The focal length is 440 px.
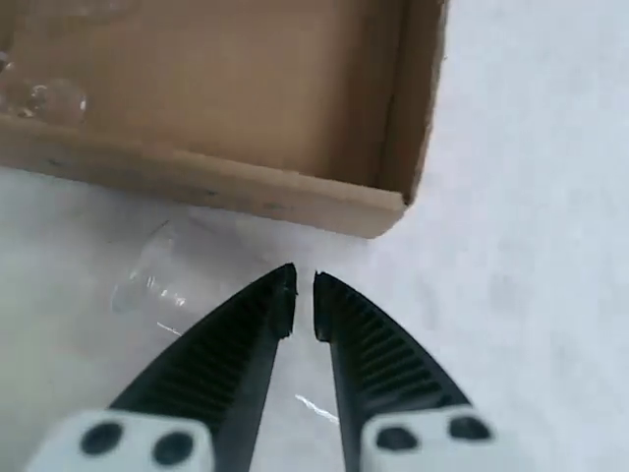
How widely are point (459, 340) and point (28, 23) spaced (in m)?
0.207

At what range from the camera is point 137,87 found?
6.88 inches

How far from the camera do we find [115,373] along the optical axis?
156mm

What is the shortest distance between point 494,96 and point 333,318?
0.114m

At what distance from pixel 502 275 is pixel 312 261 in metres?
0.070

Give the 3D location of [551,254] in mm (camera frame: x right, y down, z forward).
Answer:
(86, 7, 165)

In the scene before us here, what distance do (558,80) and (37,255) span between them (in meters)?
0.211

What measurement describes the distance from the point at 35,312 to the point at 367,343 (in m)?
0.122

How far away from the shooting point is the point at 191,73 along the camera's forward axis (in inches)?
6.98

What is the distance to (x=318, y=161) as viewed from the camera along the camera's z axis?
0.568ft

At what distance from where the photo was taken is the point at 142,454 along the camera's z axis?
69mm

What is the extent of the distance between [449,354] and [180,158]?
0.112 metres

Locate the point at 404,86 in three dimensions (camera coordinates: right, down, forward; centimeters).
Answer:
(3.0, -5.5, 16.1)

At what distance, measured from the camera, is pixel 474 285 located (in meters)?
0.162

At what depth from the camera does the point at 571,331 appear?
0.527ft

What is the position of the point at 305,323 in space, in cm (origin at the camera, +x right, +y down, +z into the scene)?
(-0.6, 3.2, 16.1)

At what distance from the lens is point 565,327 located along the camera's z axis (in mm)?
161

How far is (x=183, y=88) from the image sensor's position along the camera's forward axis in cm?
17.6
